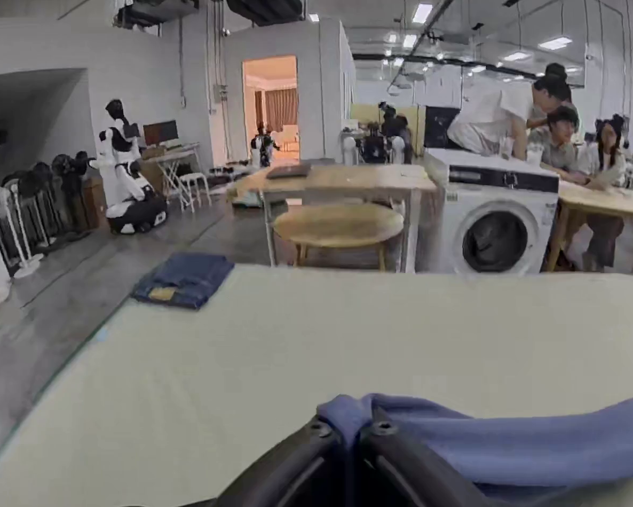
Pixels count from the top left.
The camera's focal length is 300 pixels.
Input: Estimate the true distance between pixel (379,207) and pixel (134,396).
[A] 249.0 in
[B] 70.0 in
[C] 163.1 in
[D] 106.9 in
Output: B
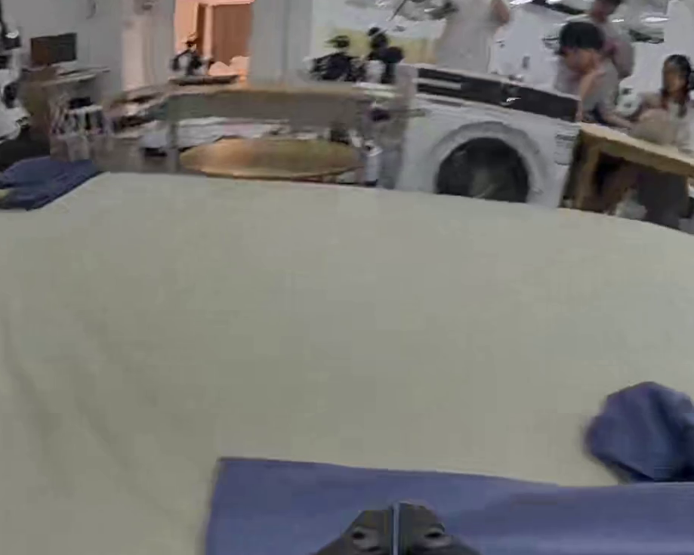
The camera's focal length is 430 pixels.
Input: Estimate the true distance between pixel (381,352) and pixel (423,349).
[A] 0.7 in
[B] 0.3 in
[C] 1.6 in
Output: C
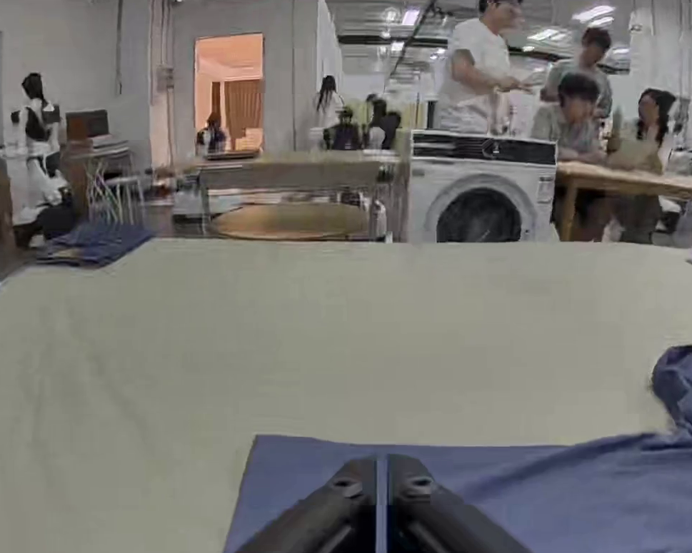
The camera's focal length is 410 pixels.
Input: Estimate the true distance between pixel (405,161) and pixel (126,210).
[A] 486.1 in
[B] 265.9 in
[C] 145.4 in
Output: C
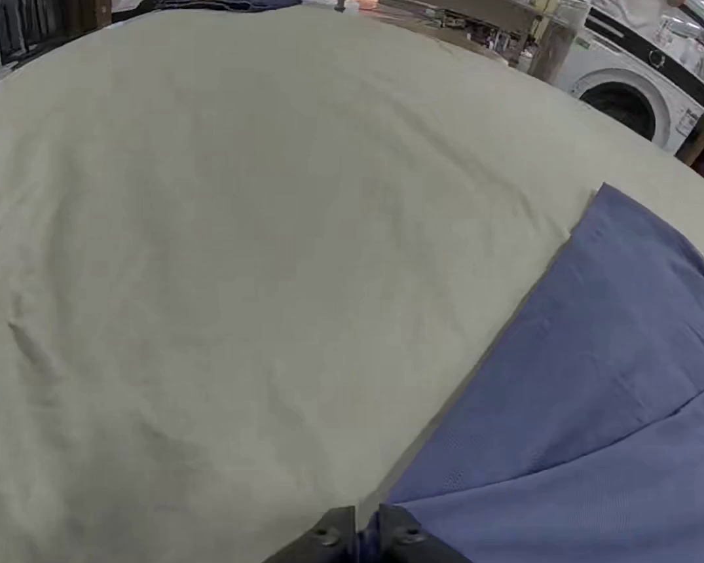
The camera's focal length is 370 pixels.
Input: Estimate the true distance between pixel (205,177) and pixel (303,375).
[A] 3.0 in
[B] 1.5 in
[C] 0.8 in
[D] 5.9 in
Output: D
